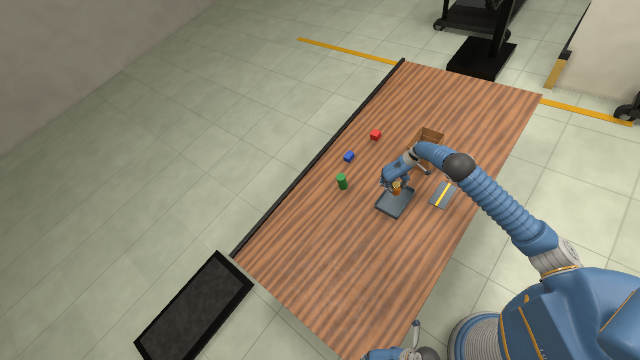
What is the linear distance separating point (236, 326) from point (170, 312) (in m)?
0.63

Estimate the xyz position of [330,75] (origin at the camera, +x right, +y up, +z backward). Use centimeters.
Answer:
(14.5, 144.1, -397.6)

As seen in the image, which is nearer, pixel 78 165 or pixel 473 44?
pixel 473 44

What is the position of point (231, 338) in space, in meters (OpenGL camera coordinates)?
(-0.730, -1.308, -2.378)

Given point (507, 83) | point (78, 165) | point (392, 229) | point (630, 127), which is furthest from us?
point (78, 165)

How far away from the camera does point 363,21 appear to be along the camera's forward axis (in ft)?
14.87

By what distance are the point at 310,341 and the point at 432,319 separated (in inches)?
37.01

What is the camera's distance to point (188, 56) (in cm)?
515.6

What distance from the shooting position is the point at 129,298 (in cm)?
278.4

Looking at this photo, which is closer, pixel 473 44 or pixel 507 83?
pixel 507 83

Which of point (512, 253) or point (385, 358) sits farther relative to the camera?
point (512, 253)

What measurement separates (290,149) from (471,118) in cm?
196.6

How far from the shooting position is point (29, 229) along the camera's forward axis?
3.62m

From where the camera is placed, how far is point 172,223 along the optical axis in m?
3.17

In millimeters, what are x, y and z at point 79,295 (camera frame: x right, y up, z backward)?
(-2441, -1172, -2926)

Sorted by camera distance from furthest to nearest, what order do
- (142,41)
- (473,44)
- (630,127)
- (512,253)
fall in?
(142,41) → (473,44) → (630,127) → (512,253)

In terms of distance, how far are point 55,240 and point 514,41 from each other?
6.04 metres

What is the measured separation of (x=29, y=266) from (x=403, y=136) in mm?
4293

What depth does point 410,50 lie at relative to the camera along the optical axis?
3893 millimetres

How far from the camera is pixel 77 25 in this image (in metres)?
4.70

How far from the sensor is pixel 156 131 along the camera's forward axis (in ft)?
13.61

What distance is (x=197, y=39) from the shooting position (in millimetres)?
5440

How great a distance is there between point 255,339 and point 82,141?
4.20 meters
